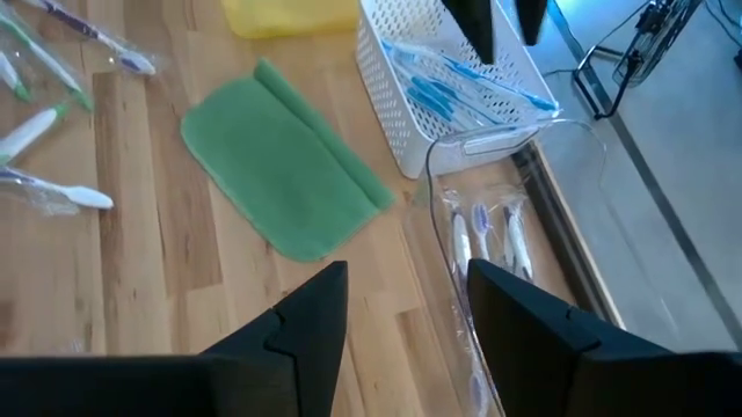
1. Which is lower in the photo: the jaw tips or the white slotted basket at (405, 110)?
In the photo, the jaw tips appear lower than the white slotted basket at (405, 110).
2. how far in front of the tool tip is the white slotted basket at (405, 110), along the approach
226 mm from the fingertips.
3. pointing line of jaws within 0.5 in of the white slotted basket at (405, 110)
Nope.
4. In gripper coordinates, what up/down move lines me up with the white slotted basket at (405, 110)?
Move the gripper 21 mm up.
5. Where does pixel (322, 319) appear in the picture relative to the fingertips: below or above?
In the picture, pixel (322, 319) is below the fingertips.
